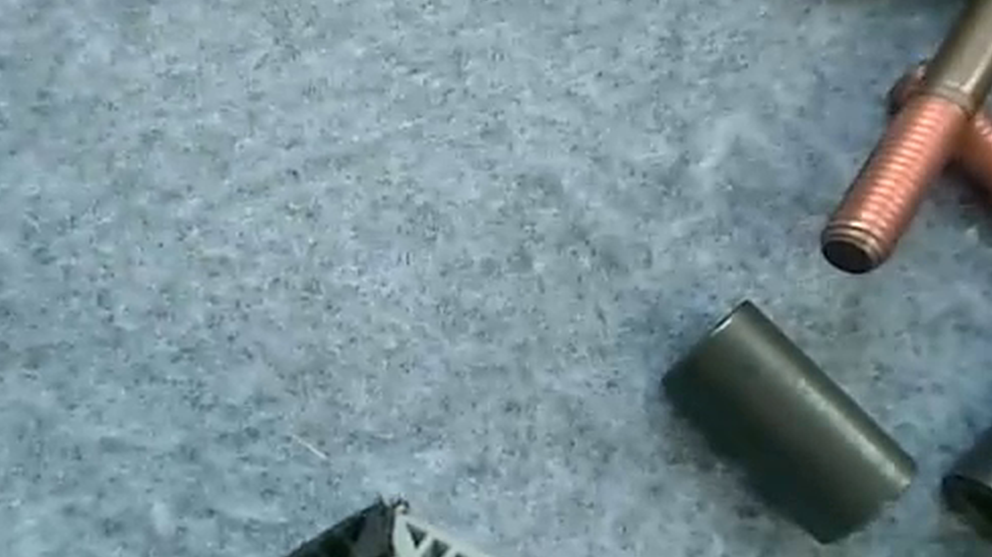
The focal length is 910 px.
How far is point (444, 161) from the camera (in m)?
0.153
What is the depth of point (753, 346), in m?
0.129
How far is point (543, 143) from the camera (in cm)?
15.2
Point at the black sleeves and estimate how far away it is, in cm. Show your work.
Location: (785, 419)
Edge pixels: (700, 340), (876, 512)
Size in the image = √((876 - 700)² + (512 - 340)²) = 246 px
Physical size ≈ 3.3 cm
Depth = focal length · physical size / size in the image = 910 · 3.3 / 246 = 12.2 cm
